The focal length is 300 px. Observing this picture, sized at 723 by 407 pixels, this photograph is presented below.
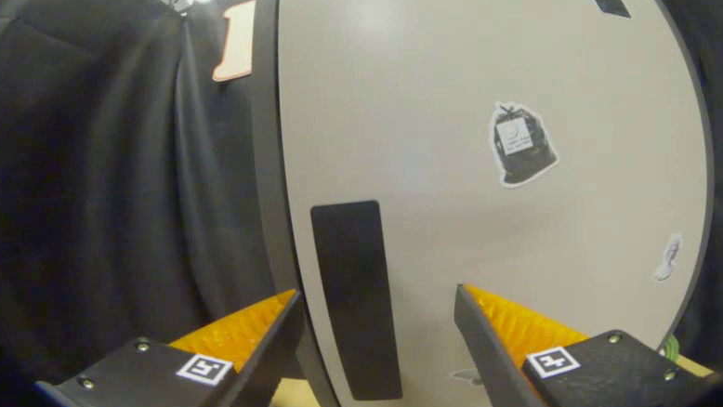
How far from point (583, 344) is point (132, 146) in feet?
2.616

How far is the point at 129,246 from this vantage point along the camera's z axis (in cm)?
52.3

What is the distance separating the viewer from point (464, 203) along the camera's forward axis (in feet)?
0.494

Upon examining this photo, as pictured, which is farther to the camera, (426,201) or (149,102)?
(149,102)

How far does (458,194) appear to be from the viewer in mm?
151

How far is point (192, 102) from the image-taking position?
2.132ft

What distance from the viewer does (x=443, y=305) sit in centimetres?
15.9

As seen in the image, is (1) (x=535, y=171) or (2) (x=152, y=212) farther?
(2) (x=152, y=212)

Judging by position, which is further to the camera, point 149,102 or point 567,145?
point 149,102

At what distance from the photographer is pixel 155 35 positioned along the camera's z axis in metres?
0.574

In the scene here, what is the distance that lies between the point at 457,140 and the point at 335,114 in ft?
0.214

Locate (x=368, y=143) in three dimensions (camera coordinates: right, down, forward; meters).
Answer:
(0.003, -0.035, 0.152)

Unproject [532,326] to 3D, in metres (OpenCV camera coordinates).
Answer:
(0.064, 0.057, 0.095)

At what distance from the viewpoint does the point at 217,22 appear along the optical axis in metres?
0.652

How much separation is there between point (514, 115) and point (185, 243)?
75.7cm

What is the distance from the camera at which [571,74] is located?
135 mm

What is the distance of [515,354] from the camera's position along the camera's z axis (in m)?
0.079

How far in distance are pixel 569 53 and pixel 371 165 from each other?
148mm

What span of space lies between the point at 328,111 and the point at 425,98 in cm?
5.1

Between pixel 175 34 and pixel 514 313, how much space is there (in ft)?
3.348

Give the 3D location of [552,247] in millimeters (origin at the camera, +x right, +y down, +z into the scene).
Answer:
(108, 32, 149)
